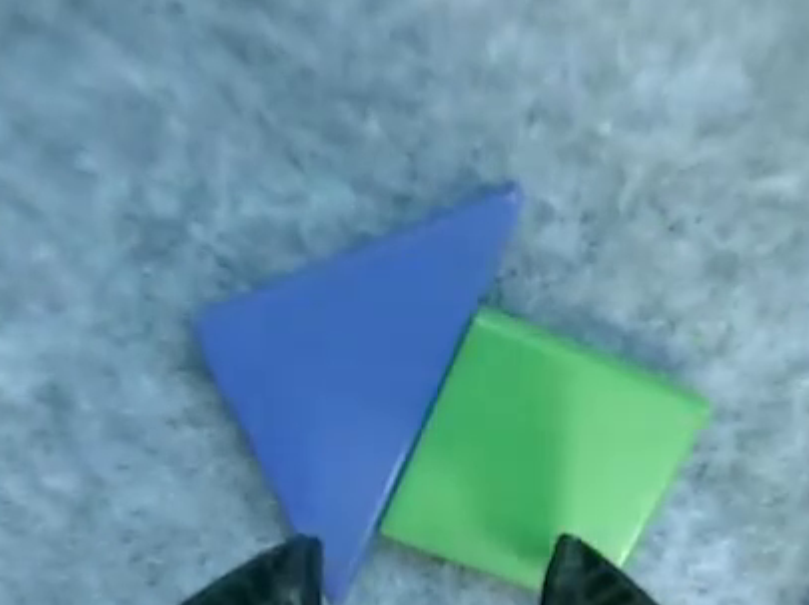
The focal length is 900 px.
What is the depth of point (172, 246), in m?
0.126
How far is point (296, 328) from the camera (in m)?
0.121
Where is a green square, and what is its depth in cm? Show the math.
Position in the image: (550, 438)
Edge pixels: (496, 574), (597, 352)
Span in the image = sqrt((597 - 496)^2 + (574 - 352)^2) = 244 px
Physical span: about 3.5 cm
Distance from the camera = focal length * physical span / span in the image = 900 * 3.5 / 244 = 12.9 cm
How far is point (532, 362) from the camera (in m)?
0.119
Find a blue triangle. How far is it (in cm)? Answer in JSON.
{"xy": [328, 358], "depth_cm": 12.1}
